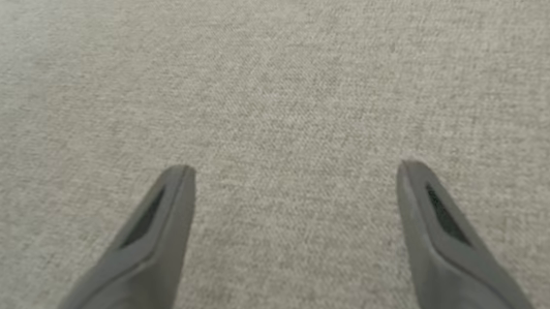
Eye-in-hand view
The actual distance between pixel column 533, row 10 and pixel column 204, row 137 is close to 11.7 cm.
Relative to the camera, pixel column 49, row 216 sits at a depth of 16.0 cm.
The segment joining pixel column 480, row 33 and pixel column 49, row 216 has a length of 14.9 cm.
